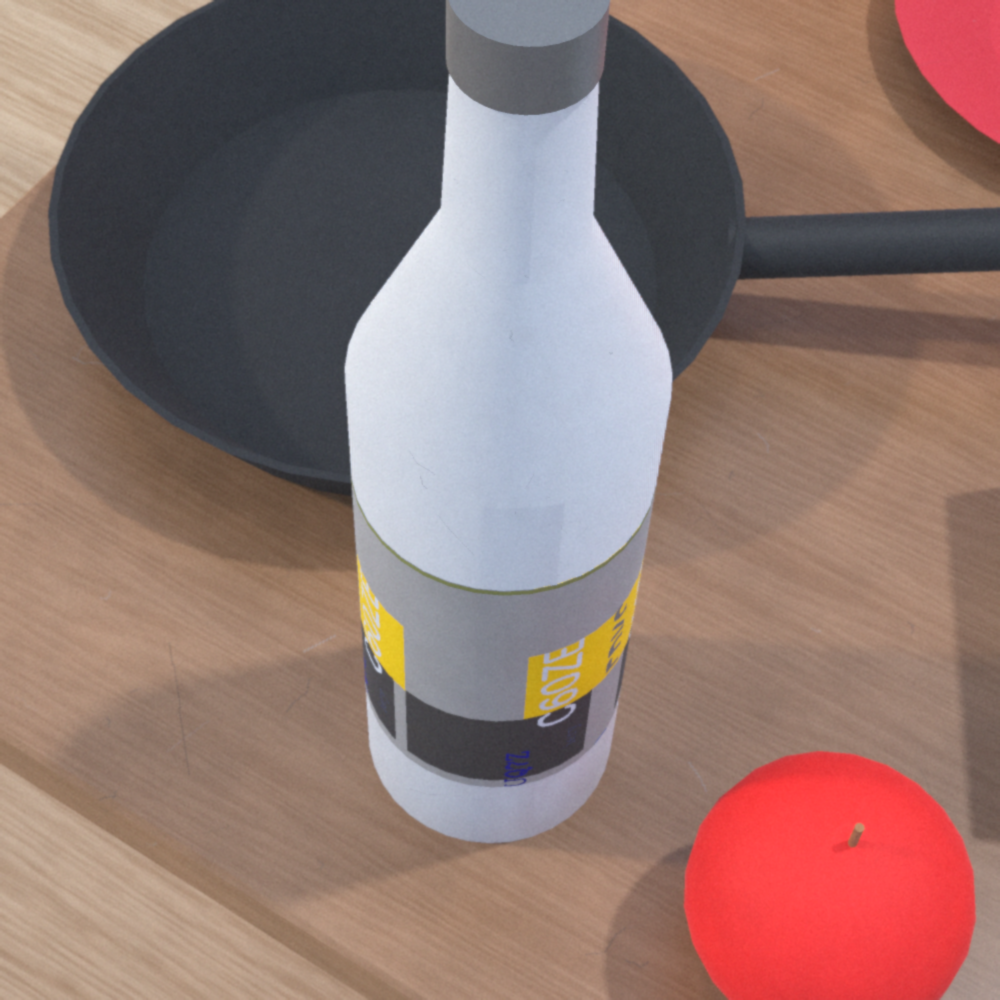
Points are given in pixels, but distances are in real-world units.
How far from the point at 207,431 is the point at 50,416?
74 millimetres

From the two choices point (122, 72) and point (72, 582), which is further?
point (122, 72)

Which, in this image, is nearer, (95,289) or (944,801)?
(944,801)

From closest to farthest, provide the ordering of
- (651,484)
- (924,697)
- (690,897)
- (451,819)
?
(651,484) → (690,897) → (451,819) → (924,697)

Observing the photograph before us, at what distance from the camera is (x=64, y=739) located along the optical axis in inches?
23.38

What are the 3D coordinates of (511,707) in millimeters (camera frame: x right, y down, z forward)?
(3, 55, 504)

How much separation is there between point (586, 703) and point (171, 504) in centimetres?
18.8

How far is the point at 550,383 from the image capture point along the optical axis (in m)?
0.41

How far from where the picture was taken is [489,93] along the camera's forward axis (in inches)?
13.84

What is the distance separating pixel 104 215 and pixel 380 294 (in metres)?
0.27

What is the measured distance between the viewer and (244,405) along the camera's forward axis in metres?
0.66

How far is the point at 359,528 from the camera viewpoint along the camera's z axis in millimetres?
477

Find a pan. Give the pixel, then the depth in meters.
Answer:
[333,176], 0.720 meters

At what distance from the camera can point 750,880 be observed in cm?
50.5

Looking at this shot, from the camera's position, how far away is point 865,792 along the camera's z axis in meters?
0.51

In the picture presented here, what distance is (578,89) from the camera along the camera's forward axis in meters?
0.35

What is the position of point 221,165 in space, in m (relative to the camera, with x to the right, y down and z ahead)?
(-0.105, -0.126, 0.721)

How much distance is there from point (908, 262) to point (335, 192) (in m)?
0.21
